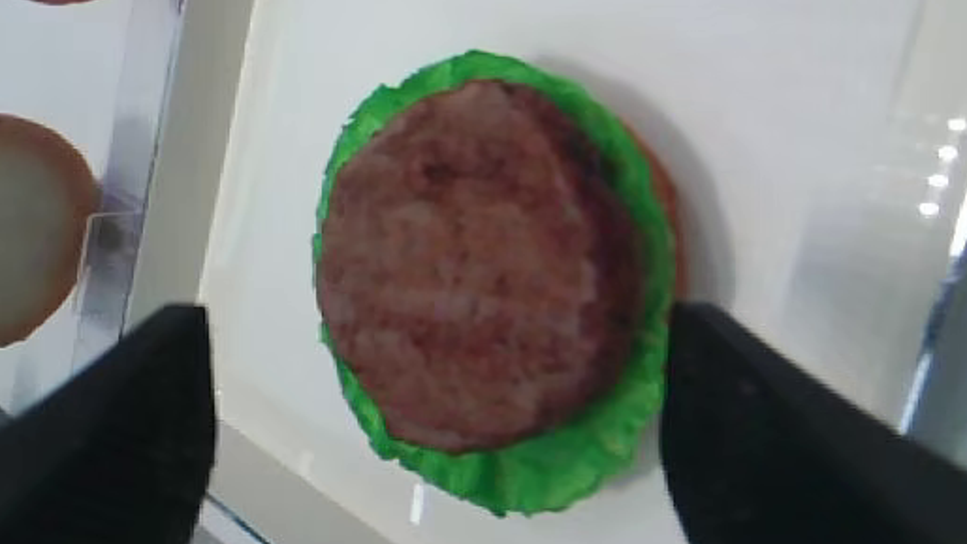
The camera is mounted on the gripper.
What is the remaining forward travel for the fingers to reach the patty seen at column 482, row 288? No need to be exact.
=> 9 centimetres.
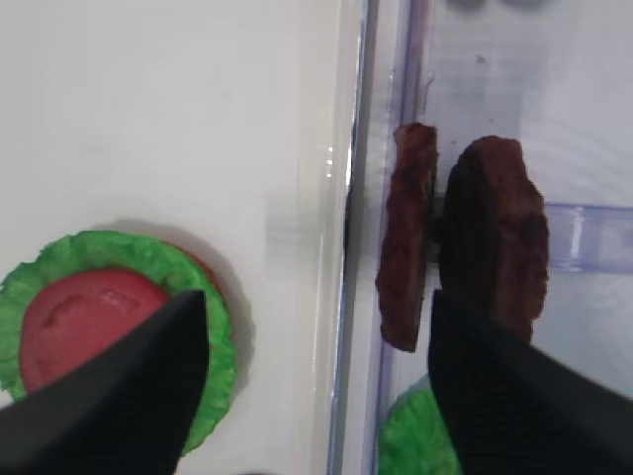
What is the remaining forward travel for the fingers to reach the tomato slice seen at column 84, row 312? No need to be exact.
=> 9 centimetres.
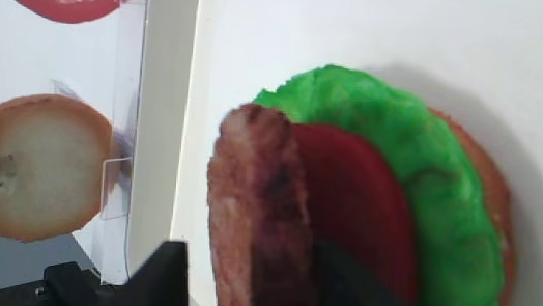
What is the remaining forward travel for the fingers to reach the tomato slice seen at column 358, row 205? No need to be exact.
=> 2 centimetres.
